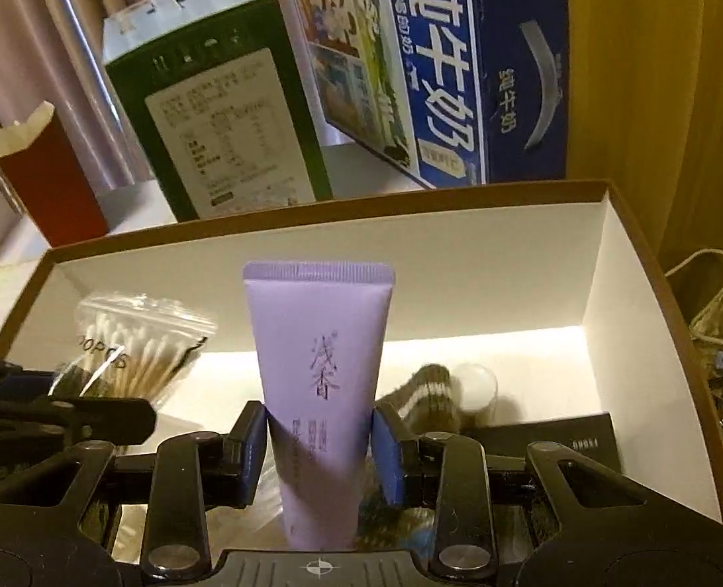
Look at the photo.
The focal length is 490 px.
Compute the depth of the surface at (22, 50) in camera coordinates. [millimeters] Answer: 1070 mm
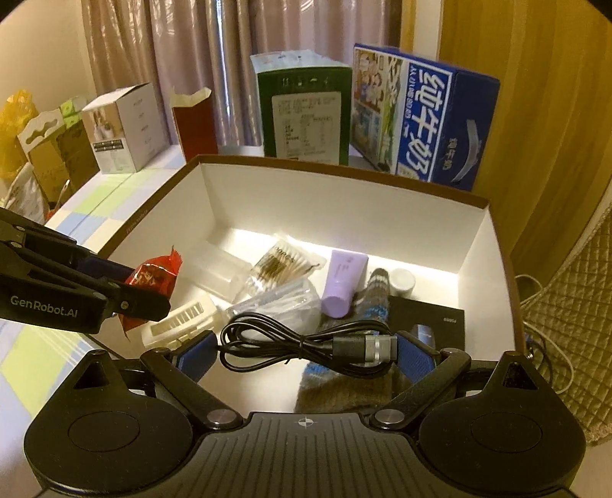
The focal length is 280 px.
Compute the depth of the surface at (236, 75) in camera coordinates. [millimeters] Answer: 1134 mm
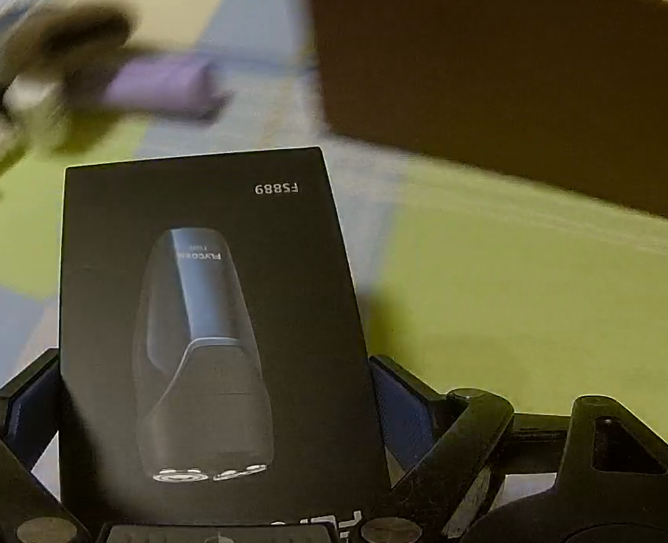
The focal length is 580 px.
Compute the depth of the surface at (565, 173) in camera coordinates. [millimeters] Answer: 257 mm
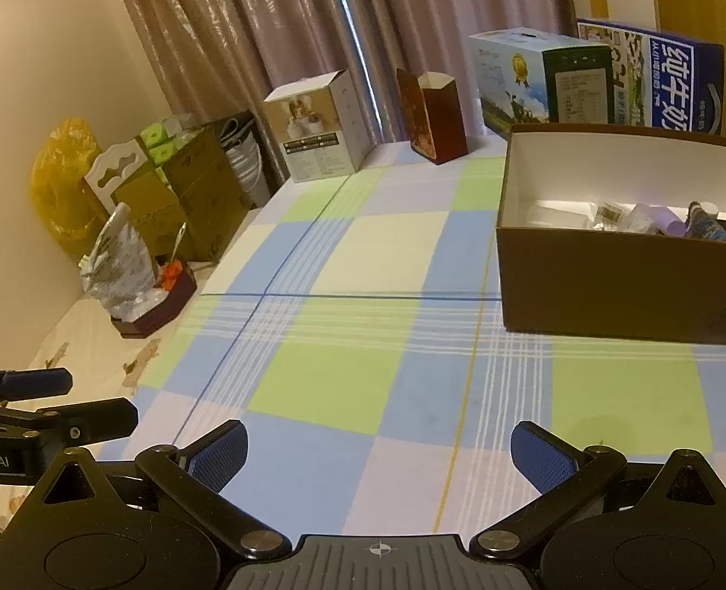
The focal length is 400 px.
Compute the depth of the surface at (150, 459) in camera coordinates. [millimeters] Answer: 79 mm
